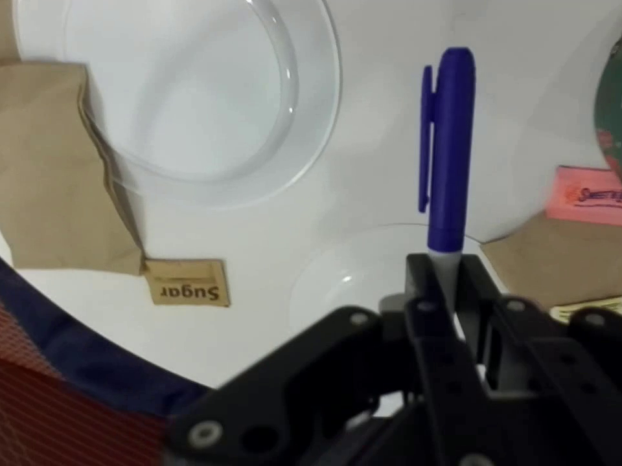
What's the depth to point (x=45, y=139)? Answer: It's roughly 0.325m from the lens.
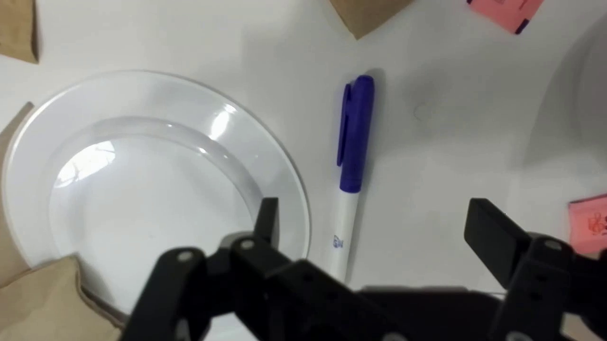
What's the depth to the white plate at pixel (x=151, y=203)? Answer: It's roughly 0.215m from the lens.
